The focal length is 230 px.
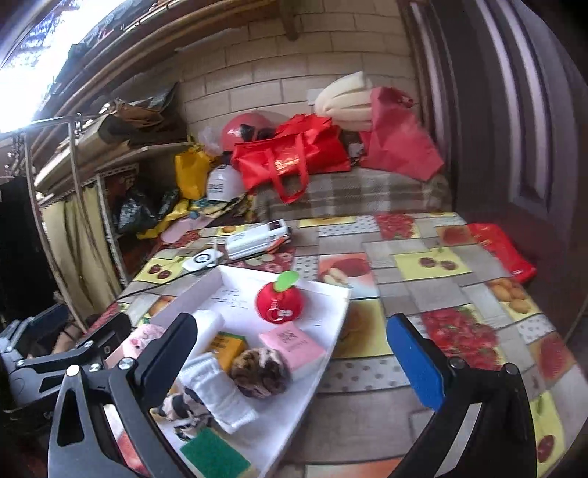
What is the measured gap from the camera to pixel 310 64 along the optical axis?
0.847 m

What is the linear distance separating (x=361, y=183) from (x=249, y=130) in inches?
19.44

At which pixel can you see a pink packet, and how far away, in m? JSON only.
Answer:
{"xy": [291, 343], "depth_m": 0.248}

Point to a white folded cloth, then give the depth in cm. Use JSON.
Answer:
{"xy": [217, 389], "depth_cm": 17.3}

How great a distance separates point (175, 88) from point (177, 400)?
55.73 inches

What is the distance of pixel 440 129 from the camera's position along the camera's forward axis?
67.1 centimetres

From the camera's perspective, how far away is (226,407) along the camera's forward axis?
0.168 meters

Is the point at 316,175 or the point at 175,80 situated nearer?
the point at 316,175

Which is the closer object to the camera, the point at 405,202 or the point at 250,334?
the point at 250,334

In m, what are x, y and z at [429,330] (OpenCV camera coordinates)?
(0.197, 0.118, 0.267)

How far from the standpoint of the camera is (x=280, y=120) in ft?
2.923

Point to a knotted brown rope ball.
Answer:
[263,370]

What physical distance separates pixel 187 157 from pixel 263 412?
3.268 ft

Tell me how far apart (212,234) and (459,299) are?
0.672 metres

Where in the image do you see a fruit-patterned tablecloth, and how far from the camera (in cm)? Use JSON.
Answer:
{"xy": [422, 265], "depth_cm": 41.3}

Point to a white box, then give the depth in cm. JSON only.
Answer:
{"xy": [330, 320], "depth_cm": 32.0}

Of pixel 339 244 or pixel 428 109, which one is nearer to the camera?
pixel 339 244

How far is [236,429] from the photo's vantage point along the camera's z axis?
161 millimetres

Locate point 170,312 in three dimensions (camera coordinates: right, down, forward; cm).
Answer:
(-19.5, 10.3, 31.7)

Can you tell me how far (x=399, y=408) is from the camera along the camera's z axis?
178 mm

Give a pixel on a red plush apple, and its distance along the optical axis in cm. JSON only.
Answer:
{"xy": [279, 303], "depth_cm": 30.5}

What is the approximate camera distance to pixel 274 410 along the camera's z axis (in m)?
0.198

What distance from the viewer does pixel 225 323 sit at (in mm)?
330
